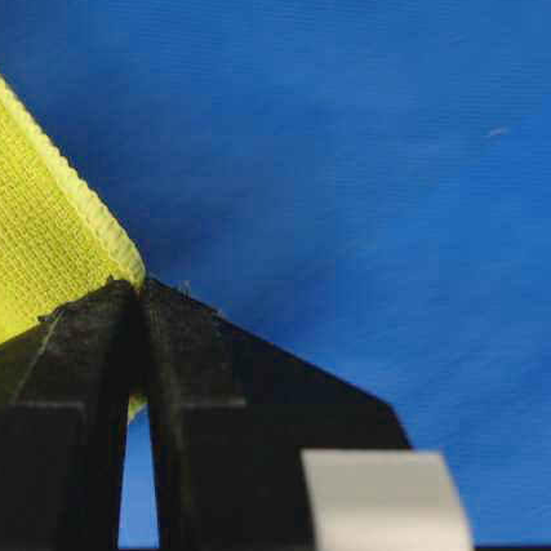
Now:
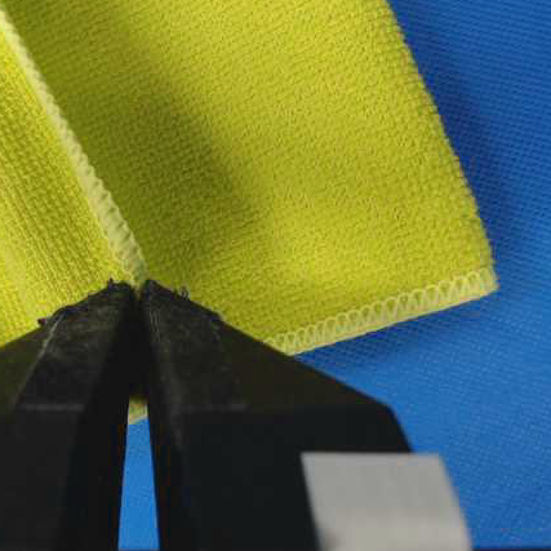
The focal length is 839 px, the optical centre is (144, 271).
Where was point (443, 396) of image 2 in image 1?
out of view
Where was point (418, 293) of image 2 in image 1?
out of view
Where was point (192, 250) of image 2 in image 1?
out of view
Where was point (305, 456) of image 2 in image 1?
on the gripper
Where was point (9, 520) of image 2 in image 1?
on the gripper
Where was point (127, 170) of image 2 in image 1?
out of view
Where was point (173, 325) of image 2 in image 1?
on the gripper
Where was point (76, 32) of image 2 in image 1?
out of view
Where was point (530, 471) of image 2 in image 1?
out of view
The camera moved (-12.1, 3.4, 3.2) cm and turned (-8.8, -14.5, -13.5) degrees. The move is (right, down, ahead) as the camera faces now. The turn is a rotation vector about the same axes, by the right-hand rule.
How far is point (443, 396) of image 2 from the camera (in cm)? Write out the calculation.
In image 1: out of view, so can't triangulate
Depth by eye: about 19.1 cm
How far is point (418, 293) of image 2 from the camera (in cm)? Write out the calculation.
In image 1: out of view, so can't triangulate
Depth by eye: about 16.9 cm
